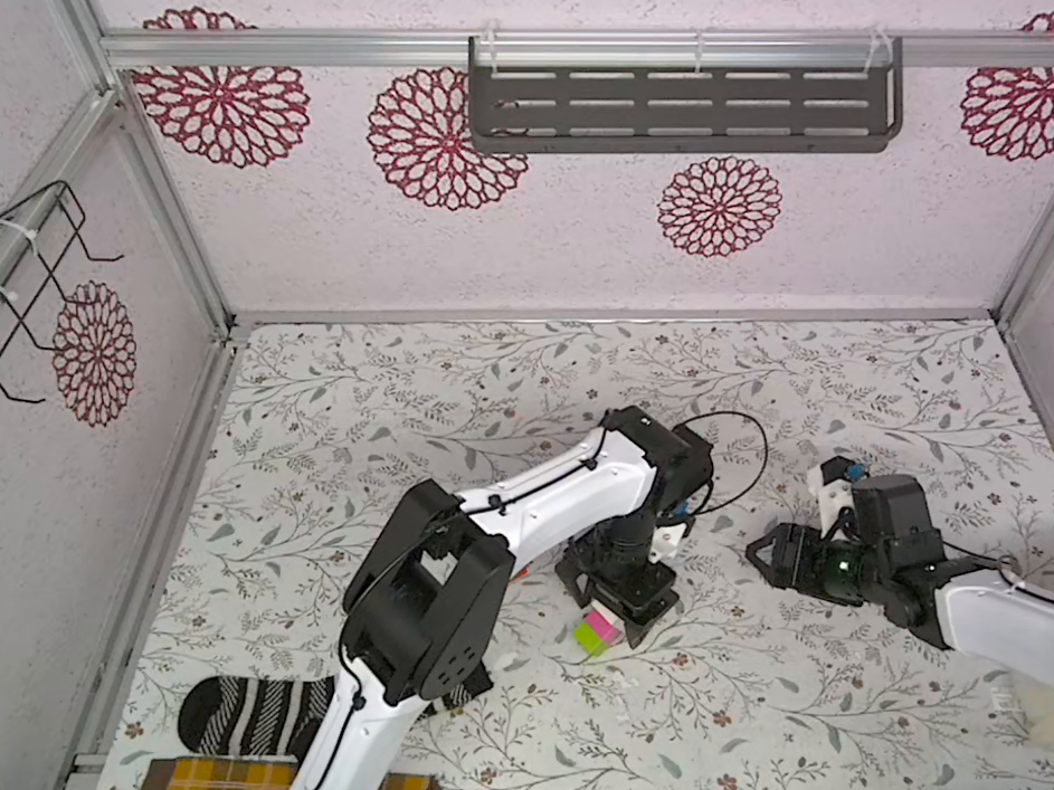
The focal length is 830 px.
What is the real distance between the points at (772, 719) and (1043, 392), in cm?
67.4
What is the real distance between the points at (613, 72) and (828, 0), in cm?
24.9
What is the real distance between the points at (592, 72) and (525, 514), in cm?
60.1
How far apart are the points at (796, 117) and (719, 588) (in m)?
0.55
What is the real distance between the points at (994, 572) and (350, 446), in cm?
76.8
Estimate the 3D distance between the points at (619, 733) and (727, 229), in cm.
68.8
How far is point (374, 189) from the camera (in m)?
1.11
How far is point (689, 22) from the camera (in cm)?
94.6
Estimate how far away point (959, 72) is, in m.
0.99
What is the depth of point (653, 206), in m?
1.15
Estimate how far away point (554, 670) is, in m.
0.90
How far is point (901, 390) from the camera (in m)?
1.16
